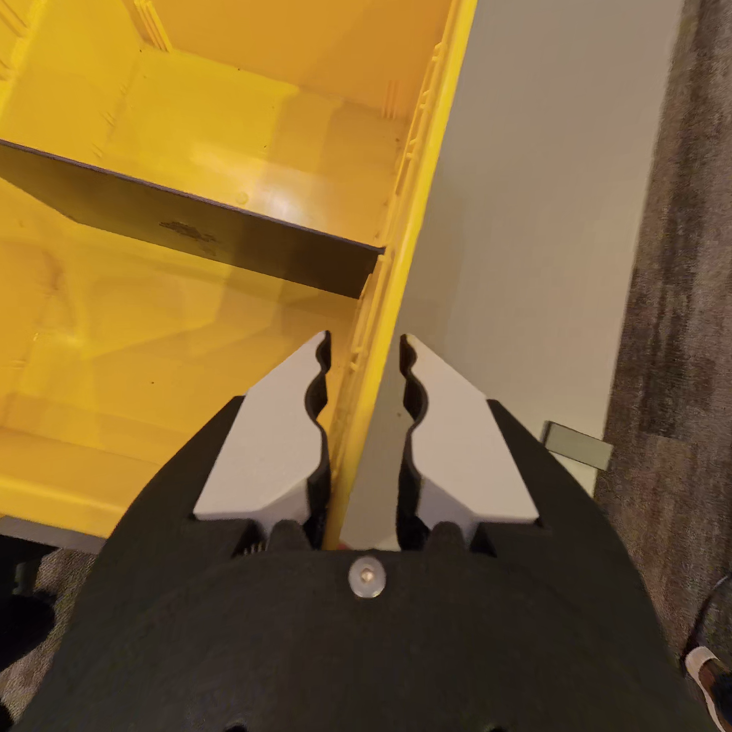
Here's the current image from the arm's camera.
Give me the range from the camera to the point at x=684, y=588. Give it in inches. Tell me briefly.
The camera sees the point at x=684, y=588 at a depth of 36 in.
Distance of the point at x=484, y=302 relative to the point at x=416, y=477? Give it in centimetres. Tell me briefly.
The straight-line distance between the point at x=416, y=477 and the point at x=484, y=302 is 17 cm.
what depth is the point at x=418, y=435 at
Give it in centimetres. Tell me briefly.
From the lens, the point at x=418, y=435 is about 8 cm away.
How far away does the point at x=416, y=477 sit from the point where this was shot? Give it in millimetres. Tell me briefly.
The point at x=416, y=477 is at a depth of 71 mm.
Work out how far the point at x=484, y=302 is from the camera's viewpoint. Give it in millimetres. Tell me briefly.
The range from the camera to the point at x=484, y=302 is 208 mm.
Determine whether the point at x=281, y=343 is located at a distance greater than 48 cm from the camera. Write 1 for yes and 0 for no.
0
